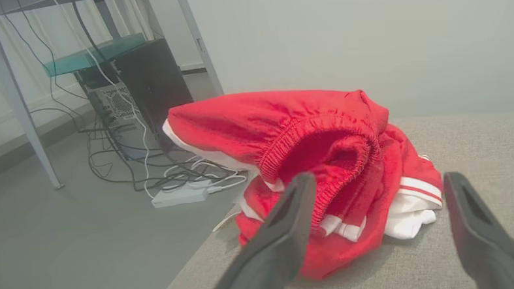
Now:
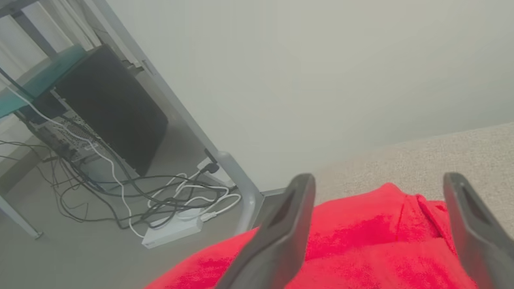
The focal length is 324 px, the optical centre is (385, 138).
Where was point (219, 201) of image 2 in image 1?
[227, 179]
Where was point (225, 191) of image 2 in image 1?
[234, 172]
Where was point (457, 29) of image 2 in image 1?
[446, 52]
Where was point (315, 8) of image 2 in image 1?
[337, 19]
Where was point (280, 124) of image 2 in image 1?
hidden
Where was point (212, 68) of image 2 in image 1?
[250, 54]
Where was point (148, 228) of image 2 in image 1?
[160, 190]
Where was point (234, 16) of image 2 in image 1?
[276, 16]
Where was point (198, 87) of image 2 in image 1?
[235, 68]
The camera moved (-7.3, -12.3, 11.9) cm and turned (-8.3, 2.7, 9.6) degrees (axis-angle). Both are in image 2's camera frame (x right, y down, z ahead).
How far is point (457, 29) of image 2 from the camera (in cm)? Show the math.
Same point in image 1: (446, 52)
Lens distortion: small
Corrected for the turn = (446, 52) rotated by (8.3, -2.7, -9.6) degrees = (413, -8)
Shift in x = 413 − 457 = -44 px
Pixels from centre = 413 − 385 = 28 px
Depth = (focal length × move right − pixels from centre × move ahead) ÷ shift = (324 × (-7.3) − 28 × 11.9) ÷ (-44) = (-2365.2 − 333.2) ÷ (-44) = -2698.4 ÷ (-44) = 61.3 cm
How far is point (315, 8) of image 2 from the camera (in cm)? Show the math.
Same point in image 1: (337, 19)
Lens distortion: small
Corrected for the turn = (337, 19) rotated by (8.3, -2.7, -9.6) degrees = (293, -27)
Shift in y = -27 − 8 = -35 px
Pixels from centre = -27 − 138 = -165 px
Depth = (focal length × move down − pixels from centre × move ahead) ÷ shift = (324 × (-12.3) − (-165) × 11.9) ÷ (-35) = (-3985.2 − (-1963.5)) ÷ (-35) = -2021.7 ÷ (-35) = 57.8 cm
